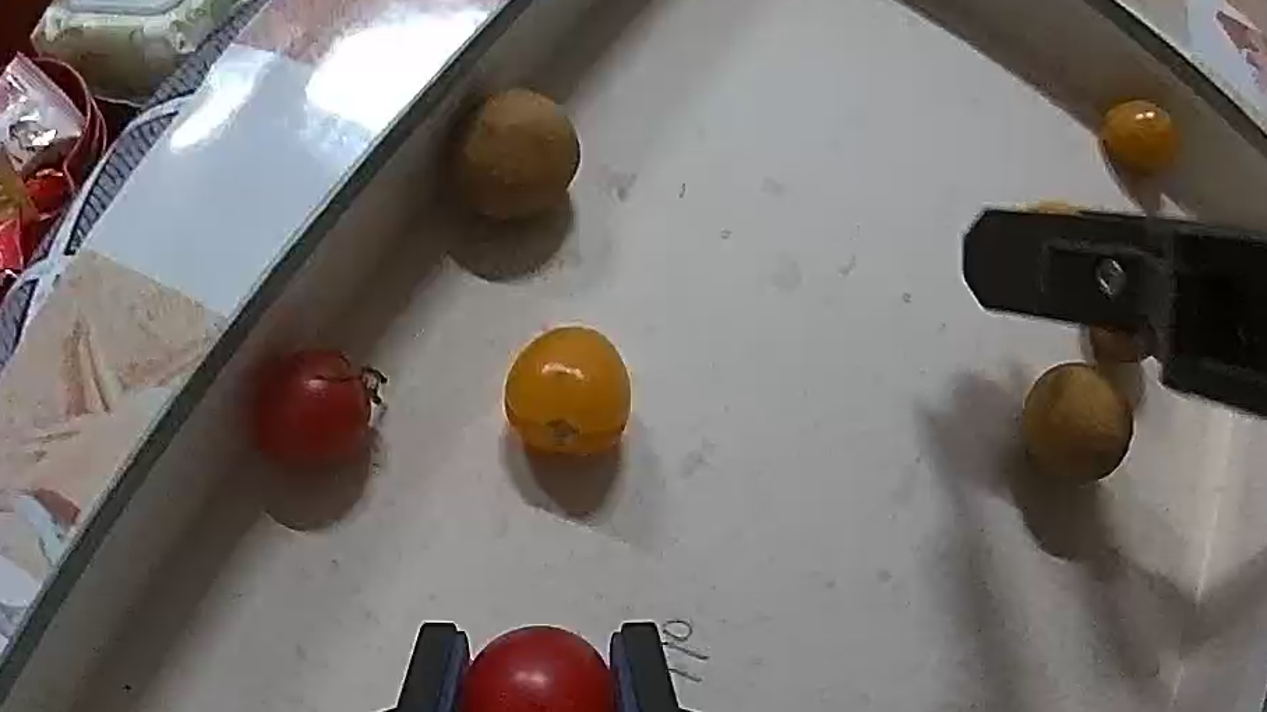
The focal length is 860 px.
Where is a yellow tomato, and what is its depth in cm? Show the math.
Position in the image: (567, 397)
Edges: (567, 327), (567, 454)
Apparent span = 454 − 327 = 127 px
Real span ≈ 2.1 cm
Distance from the camera = focal length × real span / apparent span = 860 × 2.1 / 127 = 14.2 cm
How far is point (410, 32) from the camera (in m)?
0.188
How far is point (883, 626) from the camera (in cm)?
15.2
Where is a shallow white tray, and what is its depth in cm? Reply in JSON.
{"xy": [798, 56], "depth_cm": 19.5}
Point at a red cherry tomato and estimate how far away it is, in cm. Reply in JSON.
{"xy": [535, 693], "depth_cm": 10.4}
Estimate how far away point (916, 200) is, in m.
0.185
